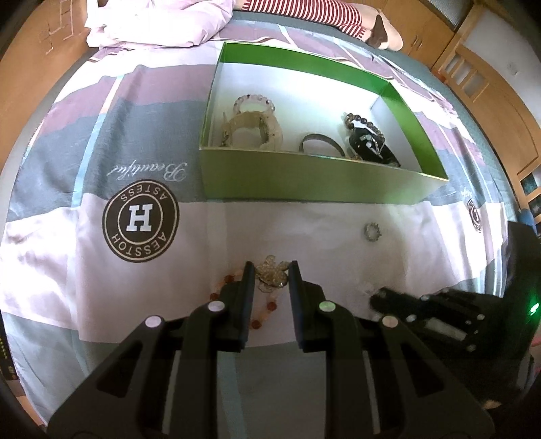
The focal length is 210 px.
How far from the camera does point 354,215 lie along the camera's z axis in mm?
218

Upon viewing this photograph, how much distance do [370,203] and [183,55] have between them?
1.397 ft

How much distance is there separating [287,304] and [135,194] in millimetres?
178

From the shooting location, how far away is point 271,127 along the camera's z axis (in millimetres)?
190

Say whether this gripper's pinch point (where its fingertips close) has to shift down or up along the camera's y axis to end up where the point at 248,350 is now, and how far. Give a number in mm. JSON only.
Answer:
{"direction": "down", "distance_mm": 76}

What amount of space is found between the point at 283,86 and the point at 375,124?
17.0 centimetres

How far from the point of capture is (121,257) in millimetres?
149

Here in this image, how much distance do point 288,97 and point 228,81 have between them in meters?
0.093

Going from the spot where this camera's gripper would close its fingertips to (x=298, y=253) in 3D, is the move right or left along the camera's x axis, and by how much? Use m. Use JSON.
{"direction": "right", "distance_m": 0.025}

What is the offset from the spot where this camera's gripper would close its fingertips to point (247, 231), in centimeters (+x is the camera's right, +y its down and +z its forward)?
(-2.1, -2.0, 5.5)

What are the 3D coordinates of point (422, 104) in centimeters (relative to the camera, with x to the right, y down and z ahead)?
(47.2, -34.4, 44.9)

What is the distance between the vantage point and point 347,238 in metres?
0.204

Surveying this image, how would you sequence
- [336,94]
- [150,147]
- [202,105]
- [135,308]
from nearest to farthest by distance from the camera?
[135,308], [150,147], [202,105], [336,94]

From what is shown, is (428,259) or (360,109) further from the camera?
(360,109)

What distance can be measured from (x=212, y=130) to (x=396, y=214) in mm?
250

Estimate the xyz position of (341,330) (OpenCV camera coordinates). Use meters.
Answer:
(0.024, 0.040, 0.061)

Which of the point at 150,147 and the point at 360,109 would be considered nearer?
the point at 150,147

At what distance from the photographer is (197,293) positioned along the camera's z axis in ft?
0.508

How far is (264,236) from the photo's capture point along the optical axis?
18.7 centimetres

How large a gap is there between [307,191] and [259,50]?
21.0cm

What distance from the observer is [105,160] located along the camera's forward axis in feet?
0.548

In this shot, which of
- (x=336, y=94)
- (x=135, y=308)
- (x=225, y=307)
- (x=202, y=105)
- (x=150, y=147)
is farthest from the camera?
(x=336, y=94)

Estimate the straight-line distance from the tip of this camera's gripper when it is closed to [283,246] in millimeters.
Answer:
59

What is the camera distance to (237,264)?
0.172 metres

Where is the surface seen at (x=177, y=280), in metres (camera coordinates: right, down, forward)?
(-0.077, 0.055, 0.155)

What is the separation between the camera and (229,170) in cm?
15.0

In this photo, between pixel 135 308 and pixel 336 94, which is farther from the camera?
pixel 336 94
